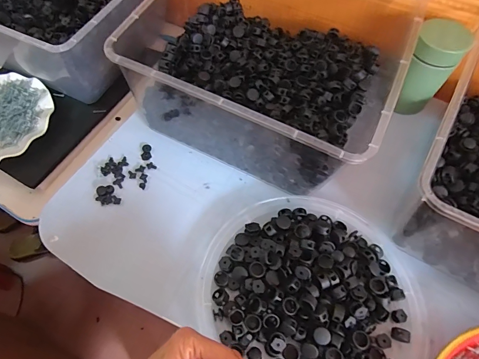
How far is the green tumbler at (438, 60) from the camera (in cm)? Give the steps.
Edges: (444, 18), (413, 114)
Real span ≈ 13.7 cm
Span in the image = √((444 − 413)² + (114 − 18)²) = 101 px
Focal length ≈ 340 px
Distance = focal length × real span ÷ span in the image = 340 × 13.7 ÷ 101 = 46.1 cm
